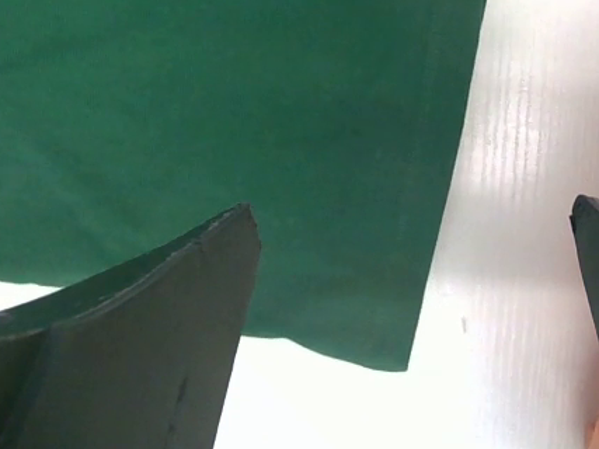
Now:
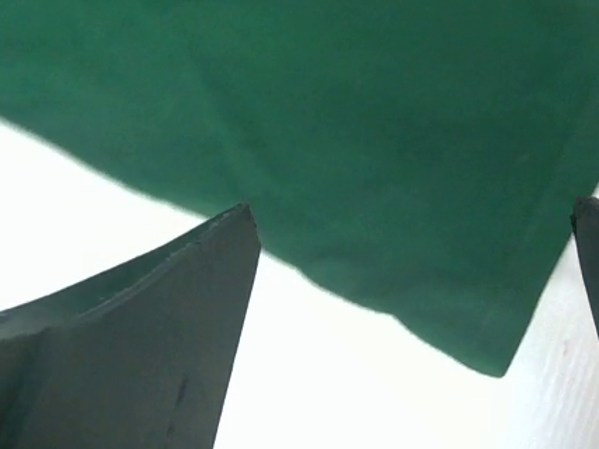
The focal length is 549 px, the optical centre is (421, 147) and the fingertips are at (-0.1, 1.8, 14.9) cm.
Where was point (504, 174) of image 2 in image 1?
[364, 173]
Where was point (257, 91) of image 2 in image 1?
[99, 147]
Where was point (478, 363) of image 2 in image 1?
[378, 362]
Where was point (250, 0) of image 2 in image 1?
[70, 58]
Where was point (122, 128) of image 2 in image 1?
out of view
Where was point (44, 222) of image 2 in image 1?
out of view
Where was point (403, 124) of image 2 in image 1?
[255, 146]
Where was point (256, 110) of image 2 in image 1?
[102, 166]
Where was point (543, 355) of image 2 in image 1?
[443, 338]
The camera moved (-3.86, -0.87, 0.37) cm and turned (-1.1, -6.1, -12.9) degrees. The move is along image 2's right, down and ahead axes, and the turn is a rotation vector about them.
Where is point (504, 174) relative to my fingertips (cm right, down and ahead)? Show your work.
Same point in image 1: (364, 173)
Lens distortion: small
Without the rotation = (364, 173) rotated by (1.1, 6.1, 12.9) degrees = (419, 156)
Shift in x = 419 - 504 = -85 px
Pixels from centre = 419 - 421 = -2 px
Depth = (focal length * move right - pixels from centre * move ahead) / shift = (549 * (-3.86) - (-2) * 0.37) / (-85) = (-2119.14 - (-0.74)) / (-85) = -2118.4 / (-85) = 24.9 cm
Right of the camera = (x - centre x) * depth / focal length = (504 - 421) * 24.9 / 549 = 3.8 cm
Down from the camera = (y - centre y) * depth / focal length = (174 - 147) * 24.9 / 549 = 1.2 cm
From the fingertips = (right, down, depth) - fingertips = (3.8, 1.2, 24.9) - (-0.1, 1.8, 14.9) = (3.9, -0.6, 10.0) cm
Between the fingers? no
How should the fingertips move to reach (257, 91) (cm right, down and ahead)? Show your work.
Same point in image 1: (99, 147)
Lens distortion: small
Without the rotation = (99, 147) rotated by (1.1, 6.1, 12.9) degrees = (181, 75)
Shift in x = 181 - 257 = -76 px
Pixels from centre = 181 - 421 = -240 px
Depth = (focal length * move right - pixels from centre * move ahead) / shift = (549 * (-3.86) - (-240) * 0.37) / (-76) = (-2119.14 - (-88.8)) / (-76) = -2030.34 / (-76) = 26.7 cm
Right of the camera = (x - centre x) * depth / focal length = (257 - 421) * 26.7 / 549 = -8.0 cm
Down from the camera = (y - centre y) * depth / focal length = (91 - 147) * 26.7 / 549 = -2.7 cm
From the fingertips = (right, down, depth) - fingertips = (-8.0, -2.7, 26.7) - (-0.1, 1.8, 14.9) = (-7.9, -4.5, 11.8) cm
Between the fingers? no
